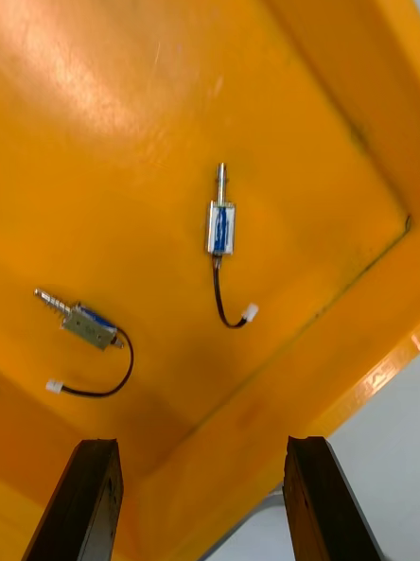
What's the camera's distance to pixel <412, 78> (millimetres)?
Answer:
Around 179 millimetres
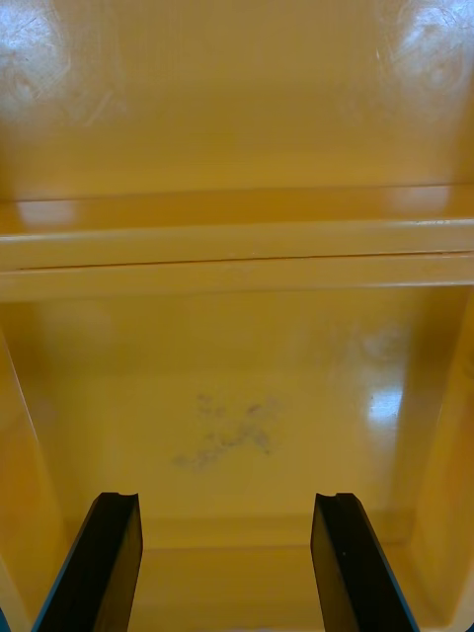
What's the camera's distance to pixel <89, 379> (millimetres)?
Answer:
Around 266 millimetres
